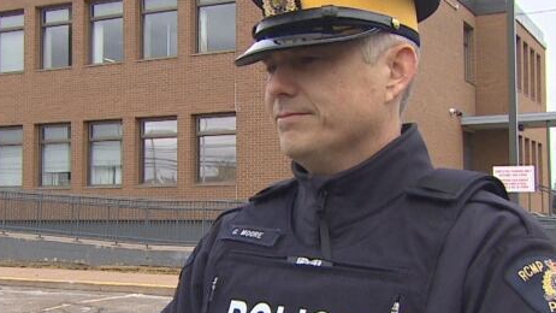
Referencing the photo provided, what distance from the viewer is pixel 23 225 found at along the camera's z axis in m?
20.5

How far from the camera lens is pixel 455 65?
2390cm

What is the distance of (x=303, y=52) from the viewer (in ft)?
5.58

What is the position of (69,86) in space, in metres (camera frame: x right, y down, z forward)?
(-6.11, -2.06, 21.77)

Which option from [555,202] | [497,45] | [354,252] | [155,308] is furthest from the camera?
[555,202]

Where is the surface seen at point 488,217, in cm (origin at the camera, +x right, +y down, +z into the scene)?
(41, 12, 146)

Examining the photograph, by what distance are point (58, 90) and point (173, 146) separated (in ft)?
13.6

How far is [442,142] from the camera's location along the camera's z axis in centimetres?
2248

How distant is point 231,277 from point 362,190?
15.5 inches

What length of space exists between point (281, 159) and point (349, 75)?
56.8ft

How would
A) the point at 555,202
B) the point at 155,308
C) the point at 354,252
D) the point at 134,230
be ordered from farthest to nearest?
the point at 555,202 > the point at 134,230 > the point at 155,308 > the point at 354,252

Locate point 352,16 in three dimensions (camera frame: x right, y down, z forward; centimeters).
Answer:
(16, -31, 167)

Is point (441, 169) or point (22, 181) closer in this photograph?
point (441, 169)

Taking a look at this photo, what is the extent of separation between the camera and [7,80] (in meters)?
22.6

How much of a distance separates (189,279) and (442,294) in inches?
31.4

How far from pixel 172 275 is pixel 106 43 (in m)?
9.29

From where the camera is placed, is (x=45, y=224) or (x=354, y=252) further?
(x=45, y=224)

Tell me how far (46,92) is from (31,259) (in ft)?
18.6

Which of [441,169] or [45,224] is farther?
[45,224]

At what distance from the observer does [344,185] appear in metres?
1.66

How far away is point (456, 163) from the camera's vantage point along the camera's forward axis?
23.9 m

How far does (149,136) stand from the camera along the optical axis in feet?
68.8

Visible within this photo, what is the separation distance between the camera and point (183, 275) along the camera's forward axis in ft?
6.69
